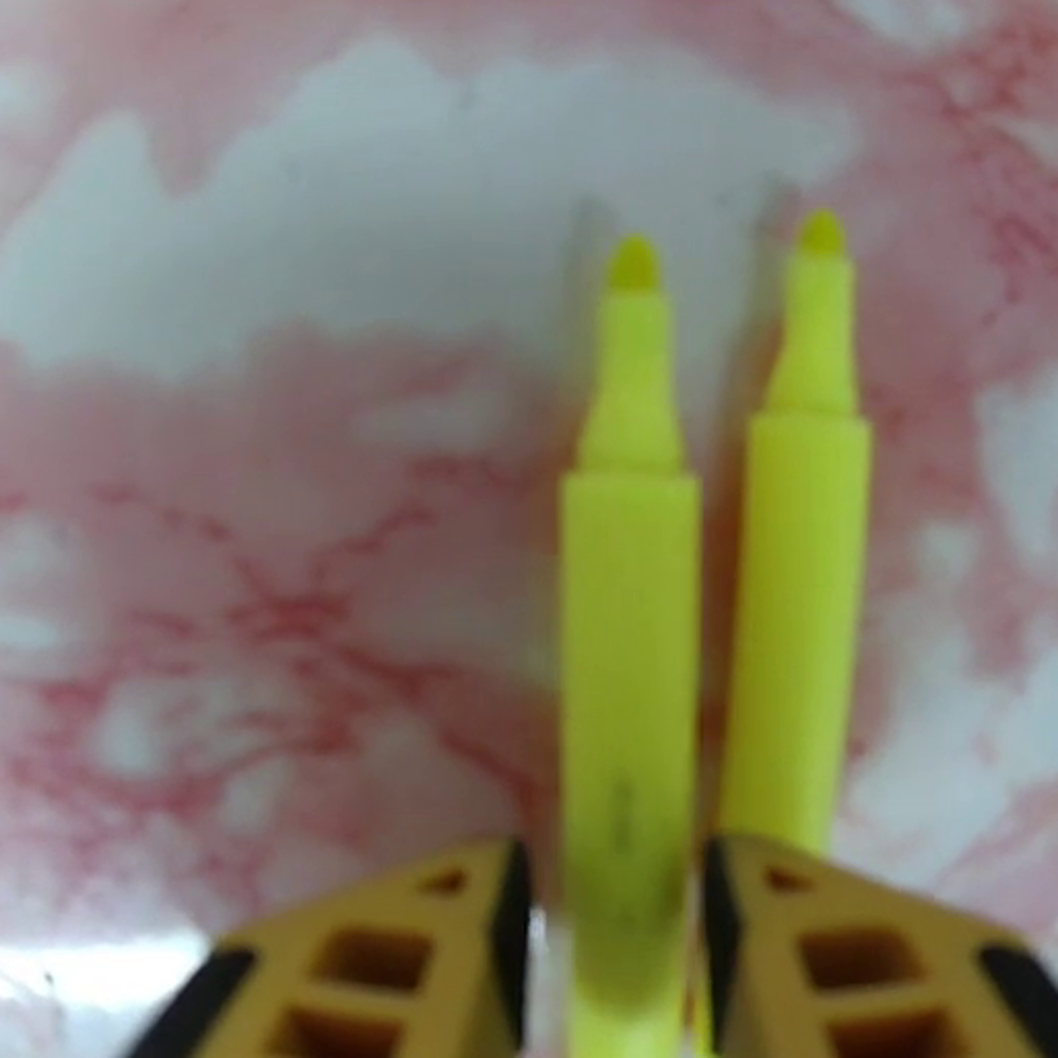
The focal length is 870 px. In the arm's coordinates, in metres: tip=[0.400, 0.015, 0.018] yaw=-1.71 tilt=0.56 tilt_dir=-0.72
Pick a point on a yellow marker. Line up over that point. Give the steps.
Yellow marker: at (627, 496)
Going straight down, the gripper lands at: (642, 882)
Offset right in the picture ~ -0.002 m
Offset up in the picture ~ 0.045 m
Picture right, in the arm's axes = (cos(yaw), sin(yaw)) = (cos(-1.71), sin(-1.71)) = (-0.139, -0.990)
Picture up, in the arm's axes = (-sin(yaw), cos(yaw)) = (0.990, -0.139)
Move = offset right * picture right + offset up * picture up = -0.002 * (-0.139, -0.990) + 0.045 * (0.990, -0.139) = (0.045, -0.004) m
New position = tip + move = (0.400, 0.015) + (0.045, -0.004) = (0.445, 0.011) m
Length of the move = sqrt(0.045**2 + (-0.004)**2) = 0.045 m
Lined up to begin with (within 0.02 m)? 0.045 >= 0.02, so no
